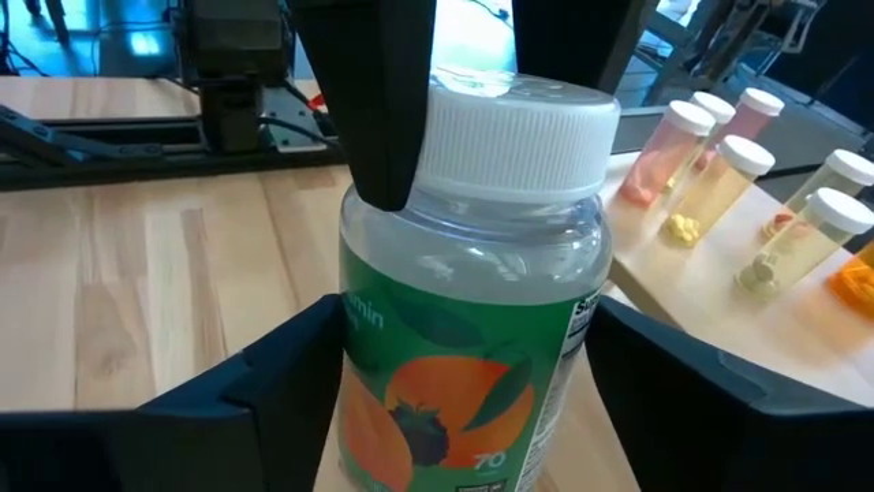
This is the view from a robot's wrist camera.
Could you work out the 3D offset from the gripper's fingertips to the bottle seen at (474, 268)? Three numbers please, in mm, along the camera axes: x right, y down, z forward.
[-4, -14, -33]
What move, in mm along the camera axes (x right, y down, z forward), would bring the gripper's fingertips exactly to the green label?
[-6, 4, -27]
What are the components, in mm, of the vector that starts at the fingertips and ends at the vial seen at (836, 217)? Use camera axes x right, y down, z forward.
[175, -29, 93]
